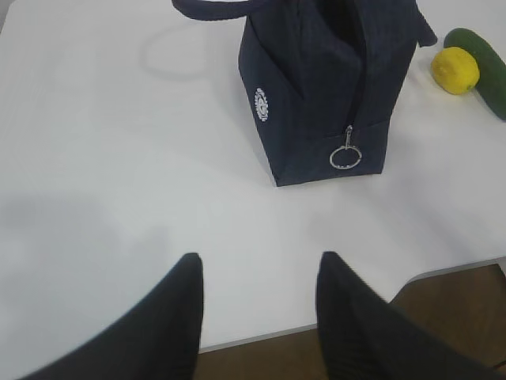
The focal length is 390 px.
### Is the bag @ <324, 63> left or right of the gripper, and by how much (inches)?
right by 2.1

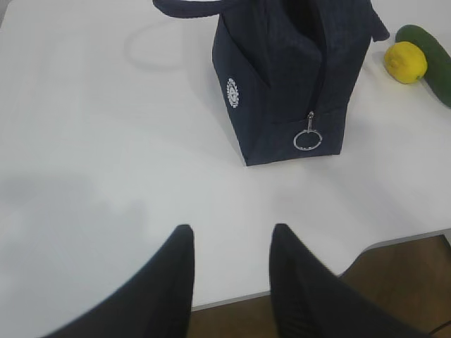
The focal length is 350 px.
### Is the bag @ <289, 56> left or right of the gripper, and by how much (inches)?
right by 2.1

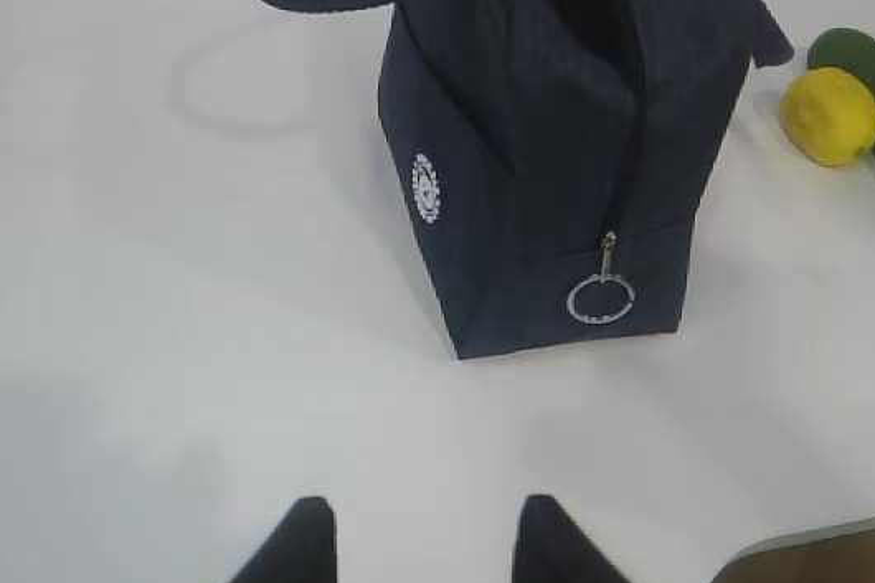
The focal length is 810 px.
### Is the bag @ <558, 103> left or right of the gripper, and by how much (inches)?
right by 2.1

